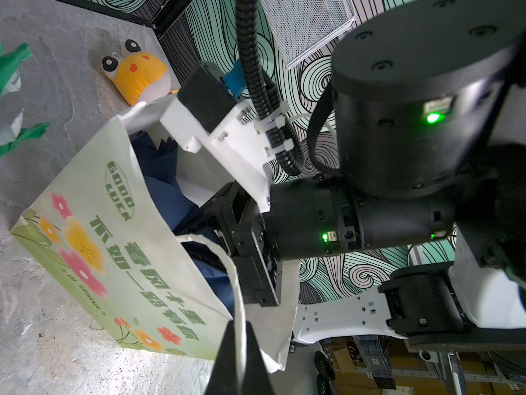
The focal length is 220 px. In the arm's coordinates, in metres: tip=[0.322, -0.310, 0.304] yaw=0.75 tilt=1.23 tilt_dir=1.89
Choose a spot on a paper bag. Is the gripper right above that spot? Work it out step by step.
Paper bag: pixel (115, 239)
Going straight down, the gripper lands at: (36, 346)
Offset right in the picture ≈ -0.020 m (measured parallel to the ground, though from here the point appears right of the landing spot)
Offset up in the picture ≈ 0.061 m
Picture right, in the arm's axes = (cos(yaw), sin(yaw)) = (cos(0.75), sin(0.75)) = (0.732, 0.682)
Picture up, in the arm's axes = (-sin(yaw), cos(yaw)) = (-0.682, 0.732)
Move = offset right · picture right + offset up · picture up = -0.020 · (0.732, 0.682) + 0.061 · (-0.682, 0.732) = (-0.056, 0.031) m
New position = tip + move = (0.322, -0.310) + (-0.056, 0.031) = (0.266, -0.279) m
Distance to move = √((-0.056)² + 0.031²) = 0.064 m
Lined up (within 0.02 m)? 0.064 ≥ 0.02, so no
